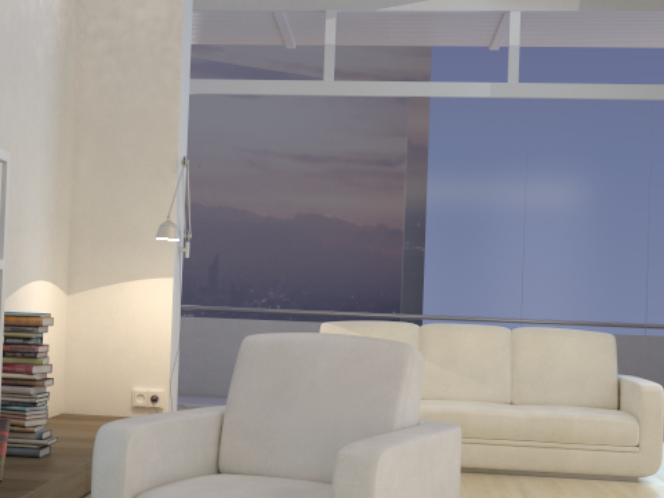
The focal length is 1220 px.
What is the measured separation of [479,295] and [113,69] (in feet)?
12.9

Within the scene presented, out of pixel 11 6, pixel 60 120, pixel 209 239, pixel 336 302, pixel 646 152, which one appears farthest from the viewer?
pixel 336 302

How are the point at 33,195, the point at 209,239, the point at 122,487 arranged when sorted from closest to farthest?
1. the point at 122,487
2. the point at 33,195
3. the point at 209,239

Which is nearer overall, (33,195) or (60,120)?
(33,195)

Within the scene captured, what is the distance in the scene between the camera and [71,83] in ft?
25.9

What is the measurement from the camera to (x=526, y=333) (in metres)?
7.97

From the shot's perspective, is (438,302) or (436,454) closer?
(436,454)

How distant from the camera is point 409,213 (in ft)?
34.5

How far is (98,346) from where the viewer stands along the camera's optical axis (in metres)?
7.95

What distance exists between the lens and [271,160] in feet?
53.2

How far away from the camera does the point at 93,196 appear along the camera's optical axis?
26.3ft

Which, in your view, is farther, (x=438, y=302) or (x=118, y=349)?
(x=438, y=302)

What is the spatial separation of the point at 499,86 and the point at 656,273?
2.02m

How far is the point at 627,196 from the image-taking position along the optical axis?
10.5 meters

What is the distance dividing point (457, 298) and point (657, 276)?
162cm

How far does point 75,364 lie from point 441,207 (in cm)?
381

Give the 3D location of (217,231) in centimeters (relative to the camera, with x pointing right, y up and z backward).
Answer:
(-147, 23, -1568)

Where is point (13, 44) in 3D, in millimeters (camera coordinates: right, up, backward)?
(-1758, 1131, -6636)

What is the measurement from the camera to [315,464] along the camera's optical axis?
396 cm

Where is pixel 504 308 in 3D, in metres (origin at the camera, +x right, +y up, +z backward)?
(1.43, -0.50, -10.45)

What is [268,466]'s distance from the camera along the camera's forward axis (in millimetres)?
4017

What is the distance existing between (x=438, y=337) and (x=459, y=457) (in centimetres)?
392

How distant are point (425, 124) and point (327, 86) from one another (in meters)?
0.89
